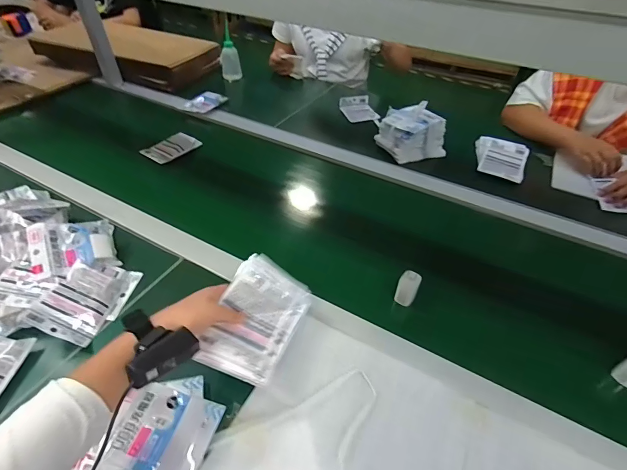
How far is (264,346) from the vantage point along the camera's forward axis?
483mm

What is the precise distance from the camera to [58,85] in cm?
119.2

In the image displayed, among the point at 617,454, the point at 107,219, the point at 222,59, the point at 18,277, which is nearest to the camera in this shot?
the point at 617,454

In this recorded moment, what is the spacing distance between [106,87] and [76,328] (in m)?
1.020

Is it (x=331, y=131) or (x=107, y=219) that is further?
(x=331, y=131)

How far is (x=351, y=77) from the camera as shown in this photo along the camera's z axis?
1432 mm

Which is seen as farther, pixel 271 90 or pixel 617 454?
pixel 271 90

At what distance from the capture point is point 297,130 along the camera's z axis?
4.307ft

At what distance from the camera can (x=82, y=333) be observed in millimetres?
536

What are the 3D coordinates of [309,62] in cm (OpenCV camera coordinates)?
(-1.4, -66.7, 137.3)

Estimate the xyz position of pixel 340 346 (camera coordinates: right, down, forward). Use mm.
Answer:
(41, 168, 537)

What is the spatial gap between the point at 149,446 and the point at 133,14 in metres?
1.808

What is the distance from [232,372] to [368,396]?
0.607 ft

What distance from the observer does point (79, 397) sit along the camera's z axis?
338mm

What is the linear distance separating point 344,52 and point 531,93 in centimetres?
66.3

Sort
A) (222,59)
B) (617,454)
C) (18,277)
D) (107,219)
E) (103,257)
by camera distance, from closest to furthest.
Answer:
(617,454)
(18,277)
(103,257)
(107,219)
(222,59)

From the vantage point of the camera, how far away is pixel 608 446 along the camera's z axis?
16.53 inches

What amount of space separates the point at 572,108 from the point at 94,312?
49.17 inches

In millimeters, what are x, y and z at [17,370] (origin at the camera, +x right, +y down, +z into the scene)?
(-414, 190, 499)

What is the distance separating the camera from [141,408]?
45.5cm

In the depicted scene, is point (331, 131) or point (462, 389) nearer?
point (462, 389)

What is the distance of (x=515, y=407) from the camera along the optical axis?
1.507ft

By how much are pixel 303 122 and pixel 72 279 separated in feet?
3.110
